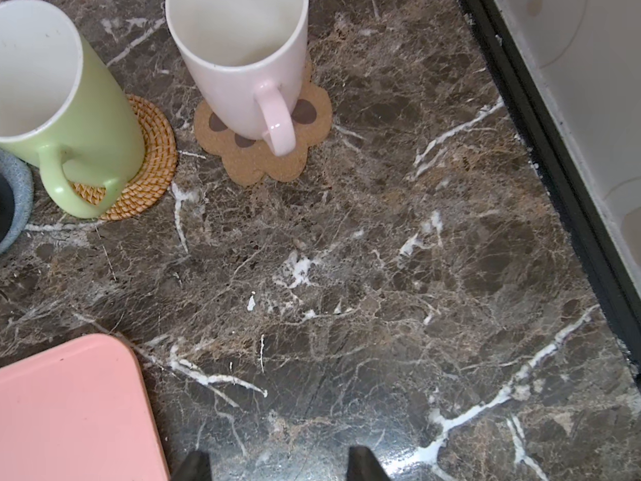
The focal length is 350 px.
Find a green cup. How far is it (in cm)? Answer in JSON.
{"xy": [41, 86], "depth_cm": 24.7}
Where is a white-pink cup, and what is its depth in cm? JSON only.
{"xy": [241, 44], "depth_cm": 25.6}
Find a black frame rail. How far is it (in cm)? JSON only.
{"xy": [589, 230], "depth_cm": 29.2}
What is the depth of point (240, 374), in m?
0.277
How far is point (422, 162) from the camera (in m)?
0.288
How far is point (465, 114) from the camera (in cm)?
29.1
